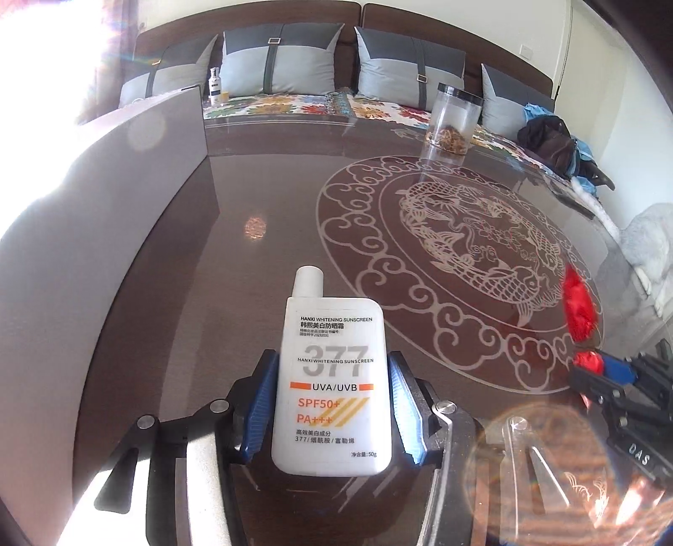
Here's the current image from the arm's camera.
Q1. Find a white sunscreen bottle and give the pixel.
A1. (332, 387)

